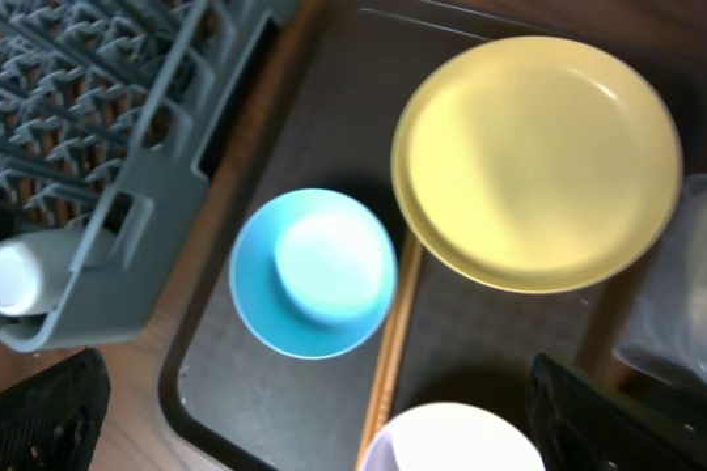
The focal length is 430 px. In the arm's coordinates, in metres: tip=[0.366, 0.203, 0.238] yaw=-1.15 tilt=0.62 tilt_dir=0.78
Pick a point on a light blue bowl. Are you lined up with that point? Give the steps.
Light blue bowl: pixel (313, 259)
Going straight down, the gripper lands at: (389, 325)
Error right in the image ≈ -0.059 m
Error up in the image ≈ 0.050 m
Image right, in the arm's axes = (cos(yaw), sin(yaw)) = (cos(-1.15), sin(-1.15)) = (0.408, -0.913)
Image up, in the arm's axes = (-sin(yaw), cos(yaw)) = (0.913, 0.408)
Move = error right × image right + error up × image up = -0.059 × (0.408, -0.913) + 0.050 × (0.913, 0.408) = (0.022, 0.074) m
New position = tip + move = (0.366, 0.203) + (0.022, 0.074) = (0.388, 0.277) m
Length of the move = √(0.022² + 0.074²) = 0.077 m
Lined up (within 0.02 m)? 0.077 ≥ 0.02, so no
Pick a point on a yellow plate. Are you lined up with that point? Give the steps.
Yellow plate: pixel (538, 155)
Going straight down, the gripper lands at: (389, 325)
Error right in the image ≈ 0.112 m
Error up in the image ≈ 0.126 m
Image right, in the arm's axes = (cos(yaw), sin(yaw)) = (cos(-1.15), sin(-1.15)) = (0.408, -0.913)
Image up, in the arm's axes = (-sin(yaw), cos(yaw)) = (0.913, 0.408)
Move = error right × image right + error up × image up = 0.112 × (0.408, -0.913) + 0.126 × (0.913, 0.408) = (0.161, -0.051) m
New position = tip + move = (0.366, 0.203) + (0.161, -0.051) = (0.527, 0.152) m
Length of the move = √(0.161² + (-0.051)²) = 0.169 m
Lined up (within 0.02 m)? 0.169 ≥ 0.02, so no
